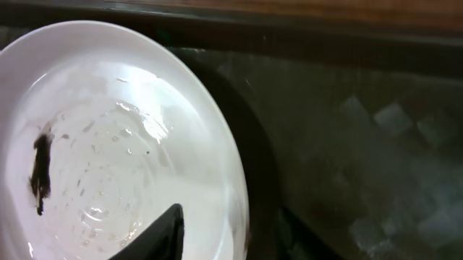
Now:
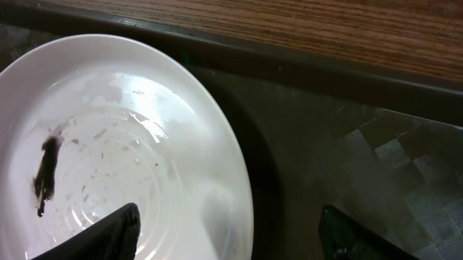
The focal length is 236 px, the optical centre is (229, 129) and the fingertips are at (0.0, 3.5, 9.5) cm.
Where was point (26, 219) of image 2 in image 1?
[27, 219]
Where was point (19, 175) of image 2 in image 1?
[15, 175]
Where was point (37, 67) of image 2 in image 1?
[17, 64]
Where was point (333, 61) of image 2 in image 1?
[321, 24]
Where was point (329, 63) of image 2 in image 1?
[317, 26]
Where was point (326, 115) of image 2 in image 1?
[319, 84]
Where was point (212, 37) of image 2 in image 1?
[188, 11]
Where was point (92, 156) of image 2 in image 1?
[84, 149]
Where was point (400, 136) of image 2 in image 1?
[400, 98]
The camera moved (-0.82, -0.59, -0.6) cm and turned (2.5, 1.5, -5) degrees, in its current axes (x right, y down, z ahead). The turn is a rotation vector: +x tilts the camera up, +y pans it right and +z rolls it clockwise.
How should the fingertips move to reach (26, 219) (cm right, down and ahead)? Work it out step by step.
Match in image 1: (27, 219)
Lens distortion: small
Without the rotation = (27, 219) rotated by (-2.5, -1.5, 5) degrees = (5, 214)
Parallax in x = 5 - 26 = -21 px
Pixels from centre = 5 - 229 = -224 px
Depth = (focal length · move right - pixels from centre · move ahead) / parallax = (236 · (-0.82) - (-224) · (-0.6)) / (-21) = (-193.52 - 134.4) / (-21) = -327.92 / (-21) = 15.6 cm
Right of the camera ≈ -13.6 cm
Down from the camera ≈ 6.1 cm
From the fingertips = (right, down, depth) - fingertips = (-13.6, 6.1, 15.6) - (0.0, 3.5, 9.5) = (-13.6, 2.6, 6.1) cm
Between the fingers? no
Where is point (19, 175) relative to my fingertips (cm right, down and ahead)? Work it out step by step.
Match in image 1: (15, 175)
Lens distortion: small
Without the rotation = (15, 175) rotated by (-2.5, -1.5, 5) degrees = (-2, 167)
Parallax in x = -2 - 19 = -21 px
Pixels from centre = -2 - 229 = -231 px
Depth = (focal length · move right - pixels from centre · move ahead) / parallax = (236 · (-0.82) - (-231) · (-0.6)) / (-21) = (-193.52 - 138.6) / (-21) = -332.12 / (-21) = 15.8 cm
Right of the camera ≈ -14.3 cm
Down from the camera ≈ 3.2 cm
From the fingertips = (right, down, depth) - fingertips = (-14.3, 3.2, 15.8) - (0.0, 3.5, 9.5) = (-14.3, -0.3, 6.3) cm
Between the fingers? no
